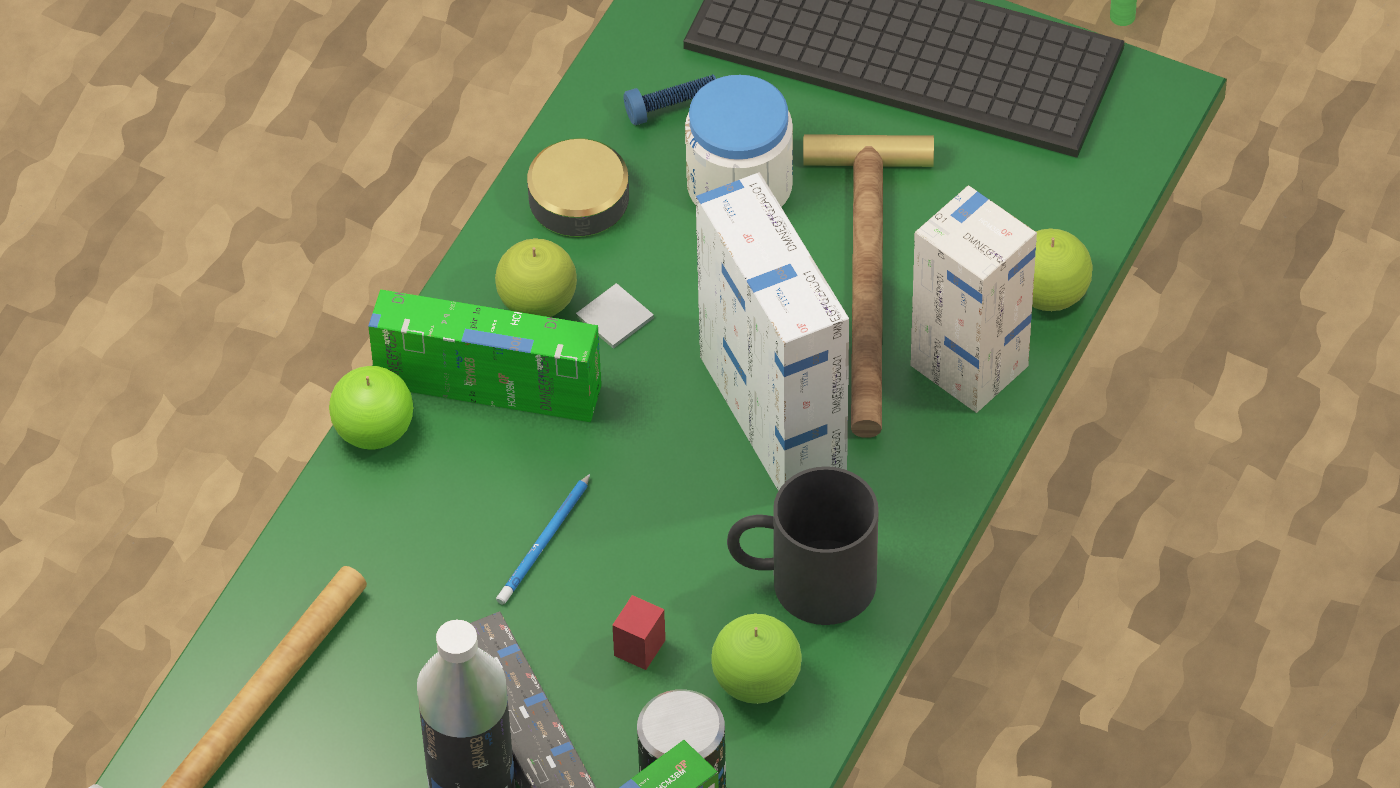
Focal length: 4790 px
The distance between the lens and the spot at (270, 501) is 4.88 m.
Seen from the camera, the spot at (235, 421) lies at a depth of 4.94 m.
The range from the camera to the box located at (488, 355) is 3.87 m.
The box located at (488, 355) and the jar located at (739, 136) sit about 0.29 m from each other.
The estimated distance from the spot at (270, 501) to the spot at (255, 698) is 1.15 m.
